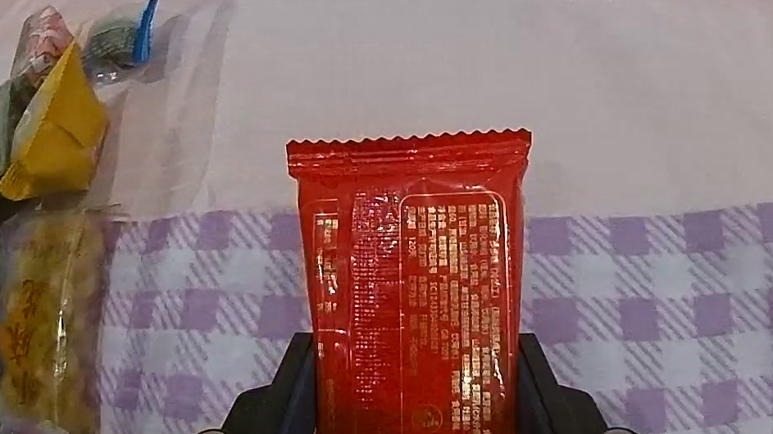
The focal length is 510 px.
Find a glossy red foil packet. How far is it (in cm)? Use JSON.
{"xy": [410, 224], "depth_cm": 10.9}
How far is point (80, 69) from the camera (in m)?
0.151
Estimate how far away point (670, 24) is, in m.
0.172
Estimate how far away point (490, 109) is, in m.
0.160
